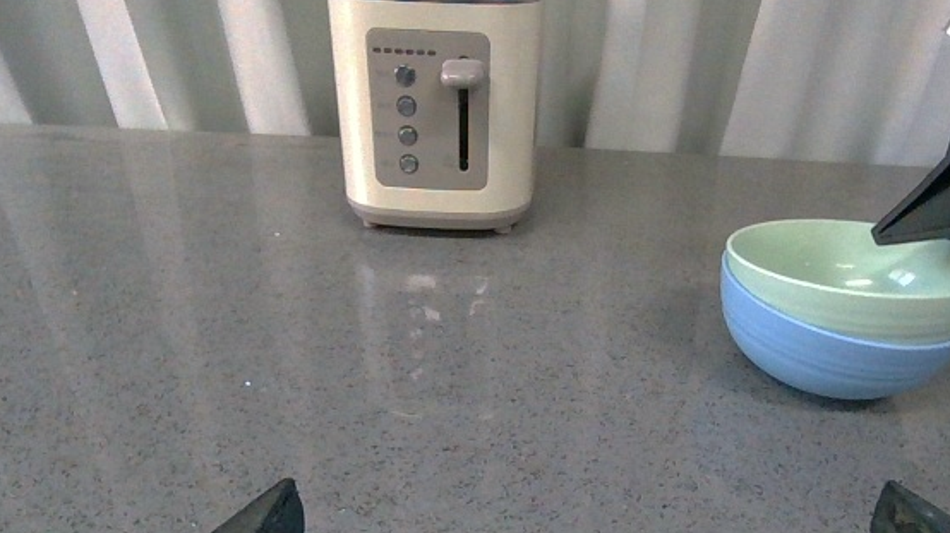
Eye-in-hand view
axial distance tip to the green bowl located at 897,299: 21.0 centimetres
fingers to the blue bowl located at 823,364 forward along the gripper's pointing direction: 21.9 centimetres
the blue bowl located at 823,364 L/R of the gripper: right
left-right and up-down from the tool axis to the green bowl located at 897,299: right by 16.8 centimetres, down by 6.4 centimetres
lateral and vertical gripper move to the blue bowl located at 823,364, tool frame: right by 14.6 centimetres, down by 10.3 centimetres
